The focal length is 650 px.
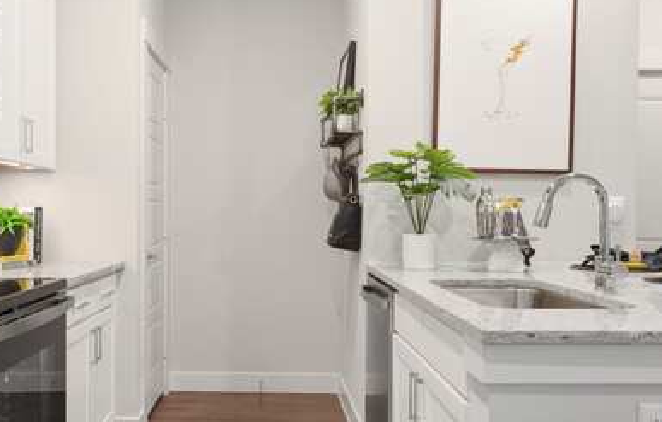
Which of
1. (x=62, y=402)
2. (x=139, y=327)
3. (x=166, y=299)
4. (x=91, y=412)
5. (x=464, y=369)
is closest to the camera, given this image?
(x=464, y=369)

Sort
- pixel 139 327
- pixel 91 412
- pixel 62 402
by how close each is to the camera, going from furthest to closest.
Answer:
pixel 139 327, pixel 91 412, pixel 62 402

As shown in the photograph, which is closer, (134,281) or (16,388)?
(16,388)

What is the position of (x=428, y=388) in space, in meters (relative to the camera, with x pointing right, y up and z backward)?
(0.28, -0.52, -1.93)

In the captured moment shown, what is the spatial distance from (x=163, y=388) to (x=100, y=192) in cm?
145

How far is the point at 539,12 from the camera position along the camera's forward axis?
9.85ft

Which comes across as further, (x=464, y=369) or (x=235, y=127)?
(x=235, y=127)

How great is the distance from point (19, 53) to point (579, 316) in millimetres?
2294

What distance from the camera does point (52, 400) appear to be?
212 centimetres

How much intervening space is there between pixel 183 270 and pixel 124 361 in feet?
3.42

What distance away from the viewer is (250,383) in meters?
4.10

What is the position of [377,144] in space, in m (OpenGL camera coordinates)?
(0.20, 0.30, -3.00)

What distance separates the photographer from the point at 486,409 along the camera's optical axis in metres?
1.43

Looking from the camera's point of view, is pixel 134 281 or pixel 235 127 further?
pixel 235 127

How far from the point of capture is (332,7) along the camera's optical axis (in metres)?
4.14

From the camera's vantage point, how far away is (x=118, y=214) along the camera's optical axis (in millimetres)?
3103

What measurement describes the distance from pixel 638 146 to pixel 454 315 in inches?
117

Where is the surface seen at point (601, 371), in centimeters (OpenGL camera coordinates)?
(55, -33, -142)

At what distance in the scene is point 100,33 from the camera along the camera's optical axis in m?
3.10

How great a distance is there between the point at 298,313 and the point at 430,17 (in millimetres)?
2021

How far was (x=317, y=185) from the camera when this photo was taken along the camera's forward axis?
13.7 ft

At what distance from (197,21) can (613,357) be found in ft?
11.1

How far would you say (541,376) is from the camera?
4.66 feet
